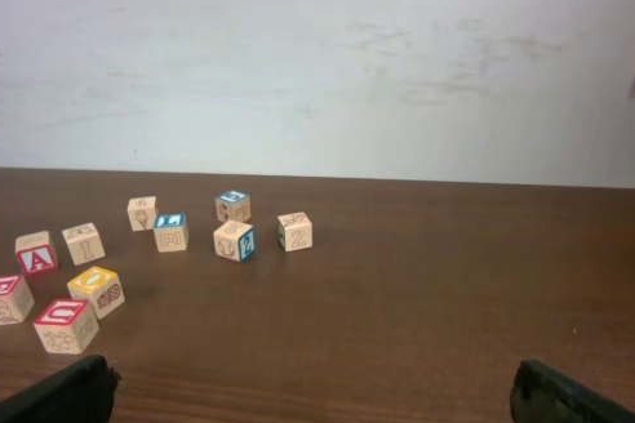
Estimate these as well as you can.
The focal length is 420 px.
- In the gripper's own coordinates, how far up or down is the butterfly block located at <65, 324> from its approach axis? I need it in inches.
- down 5.0 inches
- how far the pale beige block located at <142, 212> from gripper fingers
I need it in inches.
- 17.3 inches
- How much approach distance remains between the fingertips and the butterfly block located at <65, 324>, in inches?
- 7.1 inches
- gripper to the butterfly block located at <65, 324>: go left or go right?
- left
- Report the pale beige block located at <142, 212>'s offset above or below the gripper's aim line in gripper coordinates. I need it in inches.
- down 4.6 inches
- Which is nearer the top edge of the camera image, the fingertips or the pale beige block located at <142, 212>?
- the pale beige block located at <142, 212>
